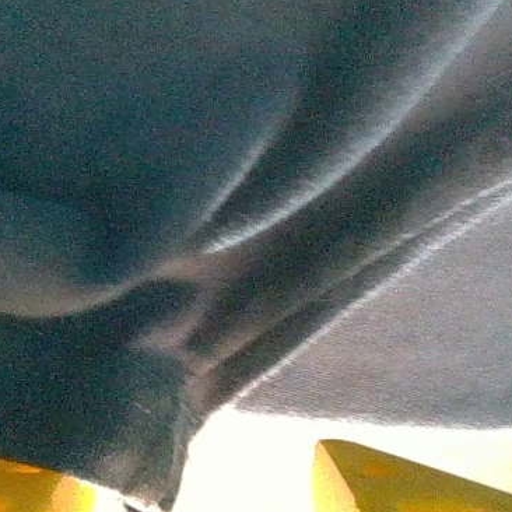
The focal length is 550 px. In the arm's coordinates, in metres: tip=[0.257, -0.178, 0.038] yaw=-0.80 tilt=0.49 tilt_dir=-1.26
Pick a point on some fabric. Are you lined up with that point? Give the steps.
Fabric: at (88, 192)
Where the gripper would land: (161, 385)
Error right in the image ~ -0.006 m
Error up in the image ~ 0.042 m
Image right, in the arm's axes = (cos(yaw), sin(yaw)) = (cos(-0.80), sin(-0.80)) = (0.697, -0.717)
Image up, in the arm's axes = (-sin(yaw), cos(yaw)) = (0.717, 0.697)
Move = error right * image right + error up * image up = -0.006 * (0.697, -0.717) + 0.042 * (0.717, 0.697) = (0.026, 0.034) m
Target = tip + move = (0.257, -0.178) + (0.026, 0.034) = (0.283, -0.144) m
Distance to move = sqrt(0.026**2 + 0.034**2) = 0.043 m
Lined up (within 0.02 m)? 0.043 >= 0.02, so no
